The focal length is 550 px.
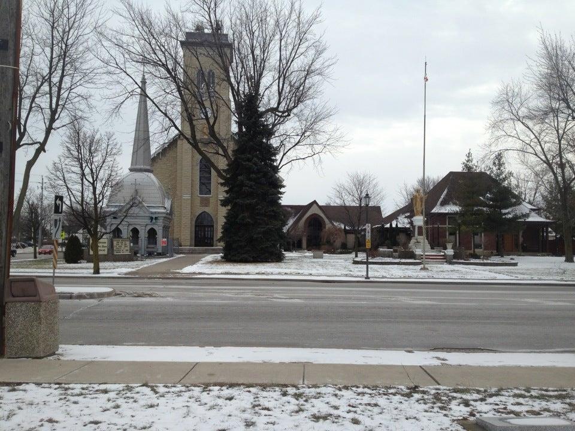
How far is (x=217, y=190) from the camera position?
54031 millimetres

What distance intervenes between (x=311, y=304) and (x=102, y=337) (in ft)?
19.5

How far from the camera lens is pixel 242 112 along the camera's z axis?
36.4m

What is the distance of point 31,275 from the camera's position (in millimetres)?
25391

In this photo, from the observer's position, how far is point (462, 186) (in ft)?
148

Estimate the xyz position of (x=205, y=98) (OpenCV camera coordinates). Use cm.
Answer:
(-599, -852, 4031)

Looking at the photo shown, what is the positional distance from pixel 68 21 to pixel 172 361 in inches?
969

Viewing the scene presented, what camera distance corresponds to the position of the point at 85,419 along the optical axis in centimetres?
502

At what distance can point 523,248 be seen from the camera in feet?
186

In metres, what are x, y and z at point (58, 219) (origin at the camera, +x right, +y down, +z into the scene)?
(-7.31, 0.14, 17.67)

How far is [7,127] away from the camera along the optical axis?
792 cm

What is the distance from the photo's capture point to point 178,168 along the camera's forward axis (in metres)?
55.0

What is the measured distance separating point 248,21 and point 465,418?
36.3 meters

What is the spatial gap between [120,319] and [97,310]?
4.96ft

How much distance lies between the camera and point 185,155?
54.0 meters

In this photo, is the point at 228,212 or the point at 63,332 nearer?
the point at 63,332

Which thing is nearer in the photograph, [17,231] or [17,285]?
[17,285]

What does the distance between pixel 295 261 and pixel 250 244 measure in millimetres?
3967

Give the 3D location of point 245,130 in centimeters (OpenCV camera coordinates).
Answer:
(-270, -551, 3600)

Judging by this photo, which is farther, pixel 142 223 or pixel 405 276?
pixel 142 223

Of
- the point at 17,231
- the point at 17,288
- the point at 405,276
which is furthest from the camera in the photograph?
the point at 17,231

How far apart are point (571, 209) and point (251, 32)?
32.7 meters

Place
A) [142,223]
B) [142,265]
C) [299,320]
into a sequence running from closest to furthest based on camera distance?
[299,320]
[142,265]
[142,223]
